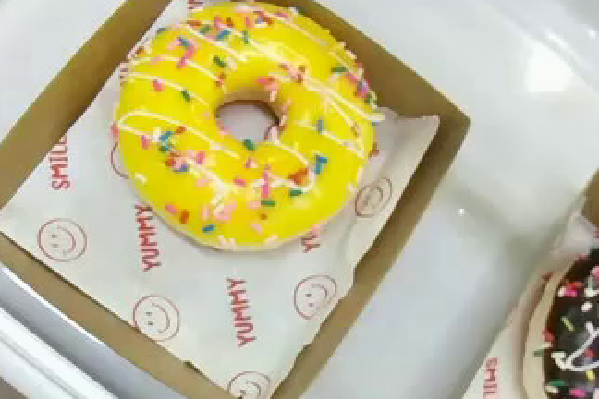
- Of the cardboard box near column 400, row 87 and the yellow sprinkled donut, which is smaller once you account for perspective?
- The yellow sprinkled donut
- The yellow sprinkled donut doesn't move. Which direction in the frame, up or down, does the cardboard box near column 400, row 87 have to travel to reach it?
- Down
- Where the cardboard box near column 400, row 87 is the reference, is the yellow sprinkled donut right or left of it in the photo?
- Left
